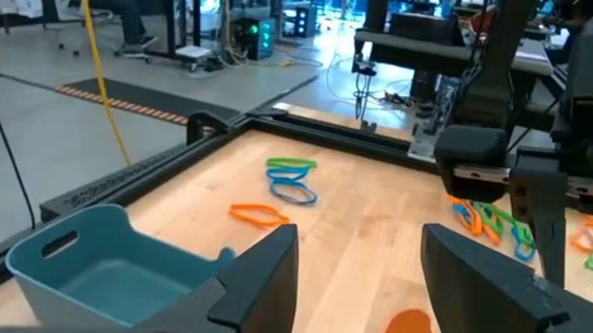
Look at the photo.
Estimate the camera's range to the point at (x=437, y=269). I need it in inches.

3.6 in

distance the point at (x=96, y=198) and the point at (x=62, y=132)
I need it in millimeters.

2657 mm

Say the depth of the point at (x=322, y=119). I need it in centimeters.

80.5 cm

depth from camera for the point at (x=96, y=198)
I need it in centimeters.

46.8 cm

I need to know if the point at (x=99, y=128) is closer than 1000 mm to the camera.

no

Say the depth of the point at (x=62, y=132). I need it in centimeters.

277.1 cm

